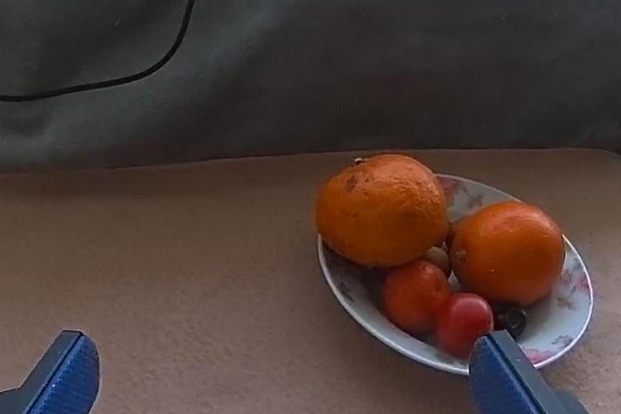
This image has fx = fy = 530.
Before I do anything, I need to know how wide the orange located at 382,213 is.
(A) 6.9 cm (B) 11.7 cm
A
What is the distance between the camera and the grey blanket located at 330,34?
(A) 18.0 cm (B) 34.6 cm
B
